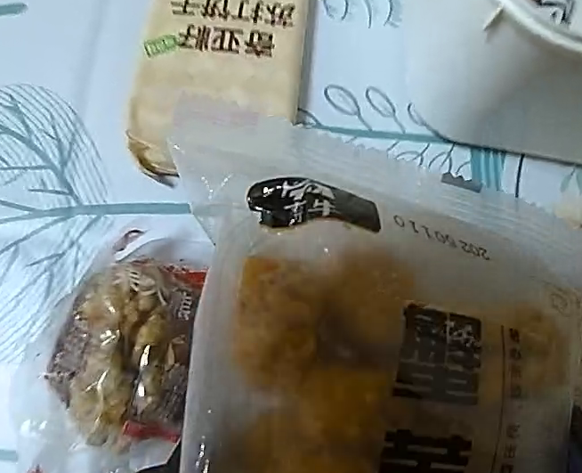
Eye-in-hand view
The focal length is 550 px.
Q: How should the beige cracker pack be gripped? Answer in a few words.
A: Gently, to avoid crushing it
Q: What's the spatial distance between the tree-print tablecloth seen at <31, 173> and the soda cracker pack seen at <227, 21> in cm?
A: Roughly 8.7 cm
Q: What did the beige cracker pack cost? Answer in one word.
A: Unknown
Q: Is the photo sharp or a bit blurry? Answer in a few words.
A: A bit blurry
Q: What distance is the tree-print tablecloth seen at <31, 173> from the camera at in cm?
A: Roughly 18.0 cm
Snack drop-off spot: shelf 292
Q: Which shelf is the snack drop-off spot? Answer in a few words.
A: Shelf 292
